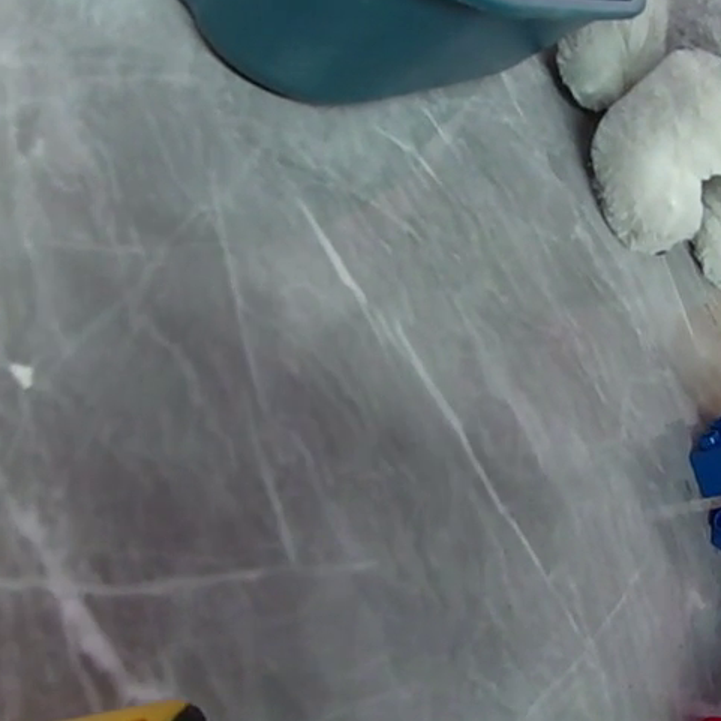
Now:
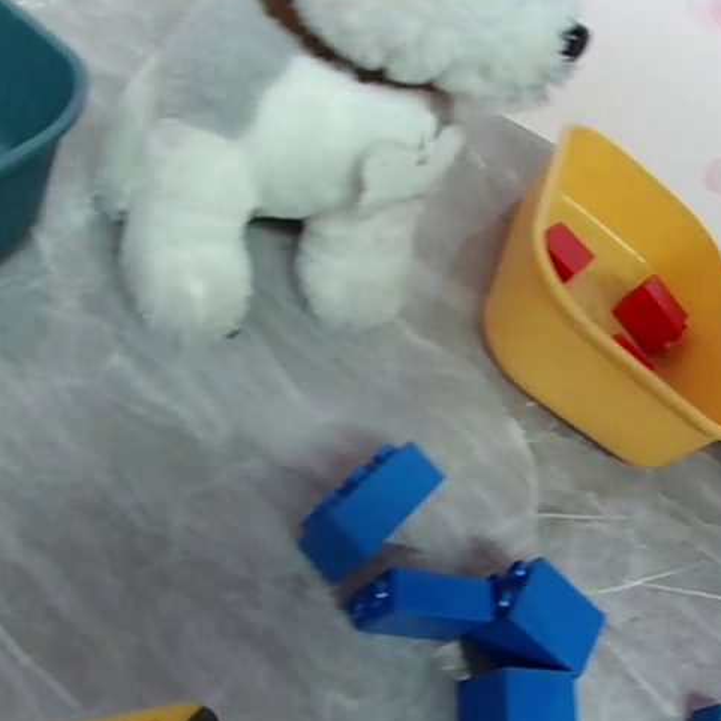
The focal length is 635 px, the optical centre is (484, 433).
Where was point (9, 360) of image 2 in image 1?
[493, 184]
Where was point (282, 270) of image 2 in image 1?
hidden
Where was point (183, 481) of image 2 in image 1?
[629, 370]
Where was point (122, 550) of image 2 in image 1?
[589, 417]
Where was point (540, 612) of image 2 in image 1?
out of view
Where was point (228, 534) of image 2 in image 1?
[654, 430]
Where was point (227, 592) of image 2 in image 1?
[650, 482]
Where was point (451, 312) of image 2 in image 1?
out of view
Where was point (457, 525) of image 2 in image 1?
out of view
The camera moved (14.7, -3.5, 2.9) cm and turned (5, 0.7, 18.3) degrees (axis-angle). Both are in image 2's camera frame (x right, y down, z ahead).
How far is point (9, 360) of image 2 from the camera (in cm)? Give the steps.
In image 1: (493, 184)
Lens distortion: too large to triangulate
Depth: about 17.4 cm
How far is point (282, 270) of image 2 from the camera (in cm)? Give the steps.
In image 1: hidden, so can't triangulate
Depth: about 27.1 cm
